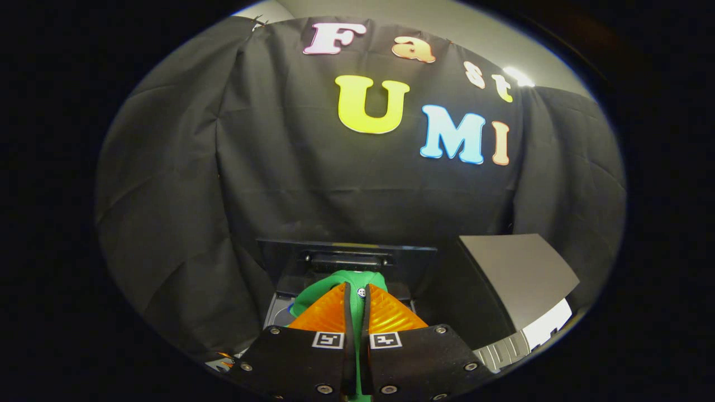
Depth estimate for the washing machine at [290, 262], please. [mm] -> Around 343 millimetres
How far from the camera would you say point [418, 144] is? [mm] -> Around 760 millimetres
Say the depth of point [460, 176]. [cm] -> Around 83.2 centimetres
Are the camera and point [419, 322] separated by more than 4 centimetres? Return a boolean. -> True
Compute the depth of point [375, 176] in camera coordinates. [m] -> Around 0.782 metres
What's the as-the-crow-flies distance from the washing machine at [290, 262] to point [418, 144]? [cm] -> Around 74.3 centimetres
